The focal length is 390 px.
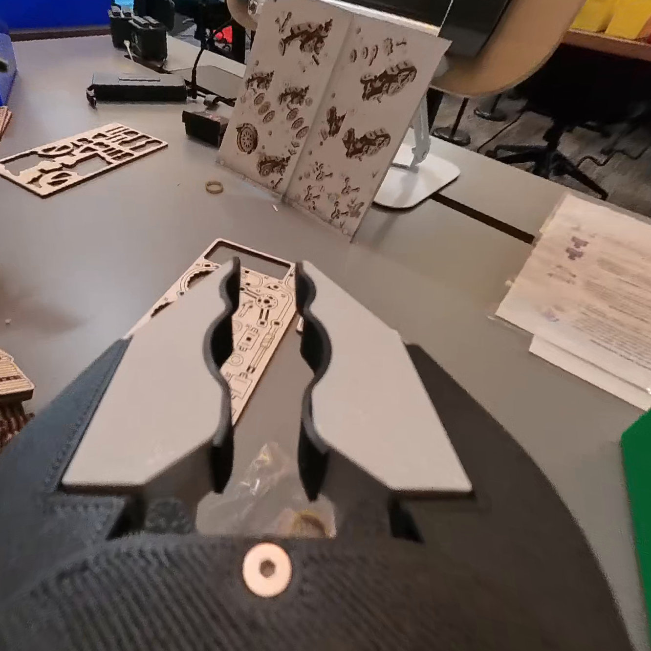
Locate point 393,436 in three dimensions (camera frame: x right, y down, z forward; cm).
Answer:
(1.1, 2.0, 7.6)

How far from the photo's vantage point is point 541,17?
0.917ft

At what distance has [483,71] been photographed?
0.30 m

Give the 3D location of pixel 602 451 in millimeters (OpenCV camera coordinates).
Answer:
(154, 70, 257)

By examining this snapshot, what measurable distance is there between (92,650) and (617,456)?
28.7cm

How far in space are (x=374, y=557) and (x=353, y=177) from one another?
0.33 metres

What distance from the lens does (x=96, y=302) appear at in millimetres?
253

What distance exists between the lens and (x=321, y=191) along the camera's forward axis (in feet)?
1.19

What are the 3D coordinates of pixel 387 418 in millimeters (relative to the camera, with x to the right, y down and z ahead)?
(11, 17, 79)

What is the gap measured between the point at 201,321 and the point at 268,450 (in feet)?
0.43

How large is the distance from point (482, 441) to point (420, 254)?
0.31m

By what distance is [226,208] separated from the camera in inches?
14.22

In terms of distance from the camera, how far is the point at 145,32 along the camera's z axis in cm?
60.8

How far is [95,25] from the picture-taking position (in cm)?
74.0

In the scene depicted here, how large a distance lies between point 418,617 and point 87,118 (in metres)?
0.59

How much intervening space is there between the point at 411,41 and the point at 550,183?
311 millimetres

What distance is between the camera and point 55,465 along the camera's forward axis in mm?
62

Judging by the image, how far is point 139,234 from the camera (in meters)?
0.31
